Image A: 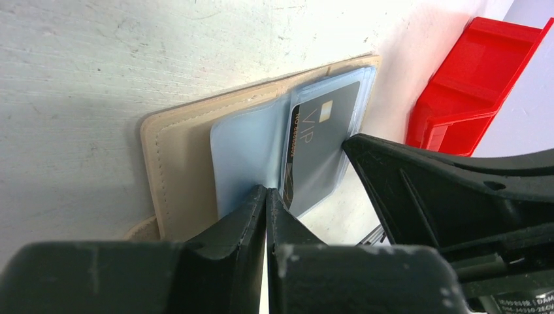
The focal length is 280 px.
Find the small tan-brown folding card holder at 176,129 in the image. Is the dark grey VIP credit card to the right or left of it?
Right.
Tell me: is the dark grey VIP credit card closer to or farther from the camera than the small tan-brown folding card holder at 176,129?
Farther.
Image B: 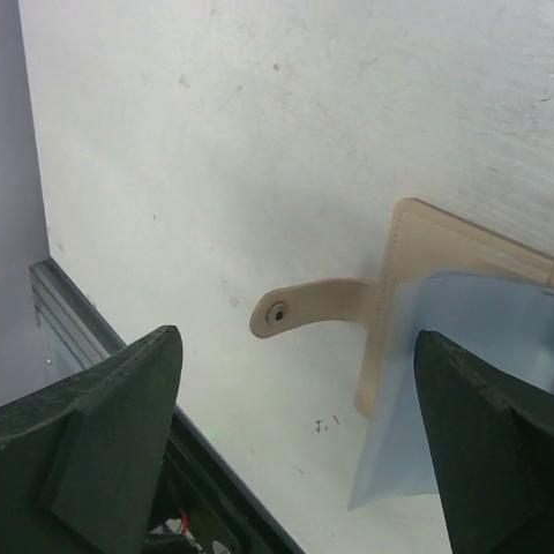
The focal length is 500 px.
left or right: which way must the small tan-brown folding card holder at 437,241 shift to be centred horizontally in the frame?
Left.
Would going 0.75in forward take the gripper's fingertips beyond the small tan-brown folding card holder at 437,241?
No.
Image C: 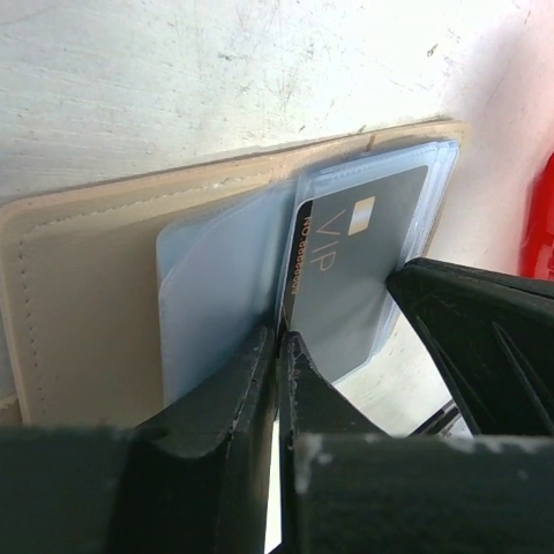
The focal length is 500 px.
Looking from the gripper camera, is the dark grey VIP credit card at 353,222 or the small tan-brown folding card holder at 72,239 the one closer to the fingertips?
The dark grey VIP credit card.
